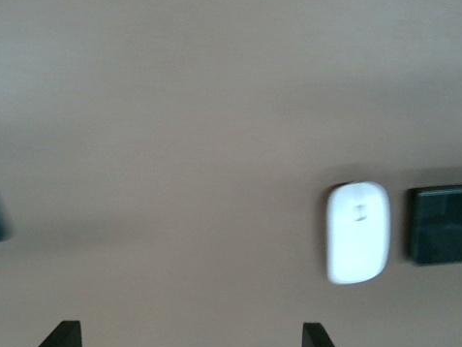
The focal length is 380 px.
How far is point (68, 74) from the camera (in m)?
0.340
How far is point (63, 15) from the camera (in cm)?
32.5
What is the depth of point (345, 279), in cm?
39.8
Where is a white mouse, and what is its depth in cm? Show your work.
Pixel: (359, 208)
Endpoints: (327, 233), (389, 233)
Size in pixels = 389 - 327 = 62 px
True size ≈ 6.3 cm
Distance from the camera = focal length · true size / size in pixels = 380 · 6.3 / 62 = 38.6 cm
